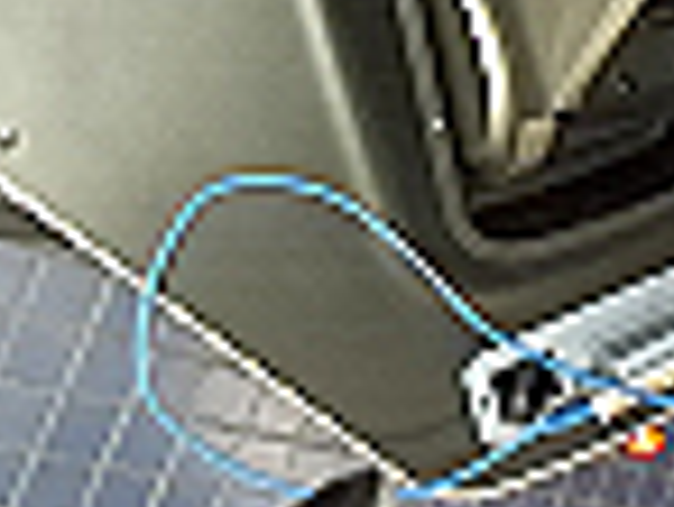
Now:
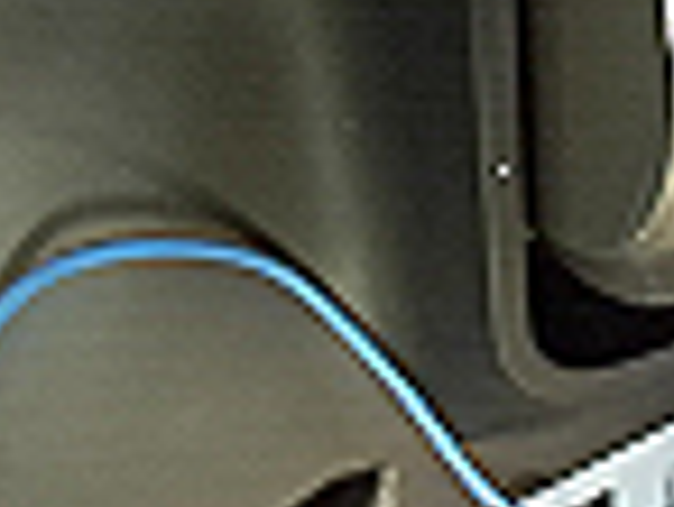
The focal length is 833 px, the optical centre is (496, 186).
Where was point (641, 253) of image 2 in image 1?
[496, 138]
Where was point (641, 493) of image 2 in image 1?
[570, 350]
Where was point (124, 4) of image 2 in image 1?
[258, 64]
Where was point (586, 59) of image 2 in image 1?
[458, 55]
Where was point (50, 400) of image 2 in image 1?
[230, 252]
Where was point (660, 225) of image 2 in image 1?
[497, 118]
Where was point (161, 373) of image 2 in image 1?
[281, 243]
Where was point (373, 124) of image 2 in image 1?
[375, 112]
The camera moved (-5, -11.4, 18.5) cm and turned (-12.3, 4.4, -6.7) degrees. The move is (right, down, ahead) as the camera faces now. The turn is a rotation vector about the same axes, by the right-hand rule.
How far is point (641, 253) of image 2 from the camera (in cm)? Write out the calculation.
Match in image 1: (496, 138)
Lens distortion: small
Without the rotation = (496, 138) rotated by (12.3, -4.4, 6.7) degrees = (447, -50)
Disparity in y = -50 - 253 = -303 px
Pixels from centre = -50 - 186 = -236 px
Depth = (focal length × move down - pixels from centre × move ahead) / disparity = (833 × (-11.4) - (-236) × 18.5) / (-303) = (-9496.2 - (-4366)) / (-303) = -5130.2 / (-303) = 16.9 cm
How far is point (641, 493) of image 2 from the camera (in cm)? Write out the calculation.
Match in image 1: (570, 350)
Lens distortion: small
Without the rotation = (570, 350) rotated by (12.3, -4.4, 6.7) degrees = (496, 173)
Disparity in y = 173 - 493 = -320 px
Pixels from centre = 173 - 186 = -13 px
Depth = (focal length × move down - pixels from centre × move ahead) / disparity = (833 × (-11.4) - (-13) × 18.5) / (-320) = (-9496.2 - (-240.5)) / (-320) = -9255.7 / (-320) = 28.9 cm
